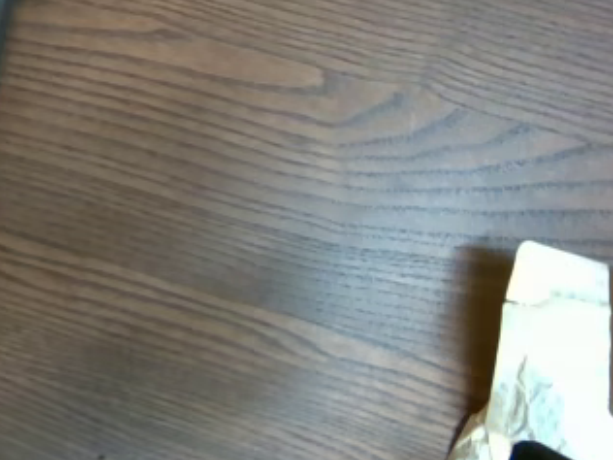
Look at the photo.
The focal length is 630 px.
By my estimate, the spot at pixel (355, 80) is 0.322 metres from the camera.
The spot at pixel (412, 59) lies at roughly 0.325 metres from the camera.
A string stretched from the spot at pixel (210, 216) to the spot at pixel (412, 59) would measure 0.126 metres.
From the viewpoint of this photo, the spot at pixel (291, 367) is 0.317 metres away.
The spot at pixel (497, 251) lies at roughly 0.328 metres from the camera.
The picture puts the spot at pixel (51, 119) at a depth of 0.305 metres.
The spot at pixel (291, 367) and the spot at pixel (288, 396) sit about 0.015 metres from each other.
